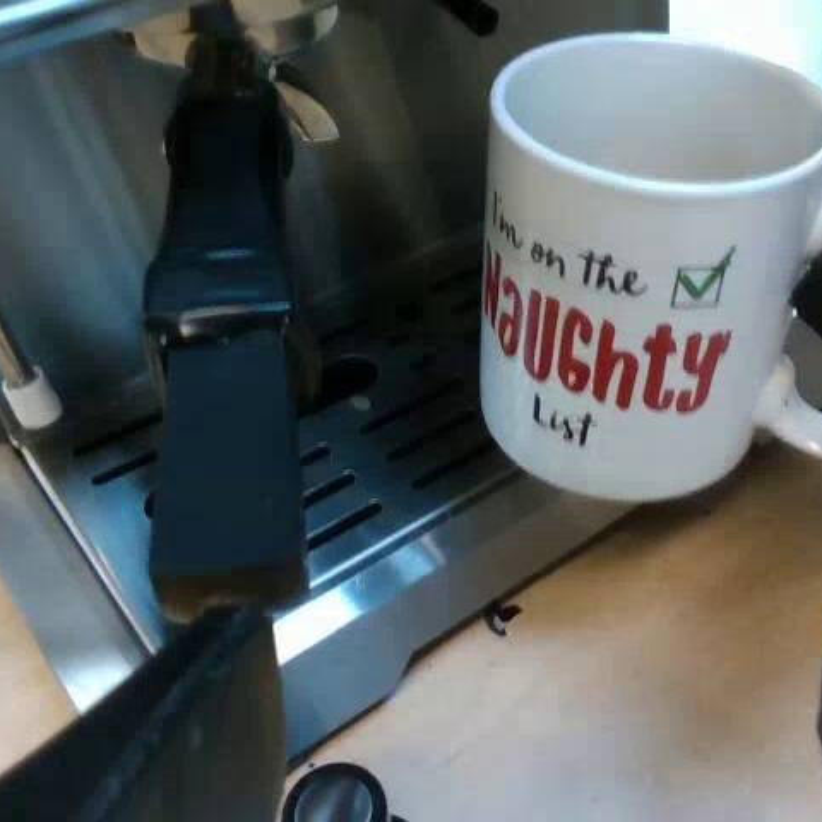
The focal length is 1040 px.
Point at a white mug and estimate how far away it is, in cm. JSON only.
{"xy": [643, 274], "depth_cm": 22.2}
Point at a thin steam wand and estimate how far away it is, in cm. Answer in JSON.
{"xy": [0, 351], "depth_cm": 29.4}
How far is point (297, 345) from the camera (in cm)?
17.3
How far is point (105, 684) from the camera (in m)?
0.282
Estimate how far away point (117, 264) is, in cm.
32.0
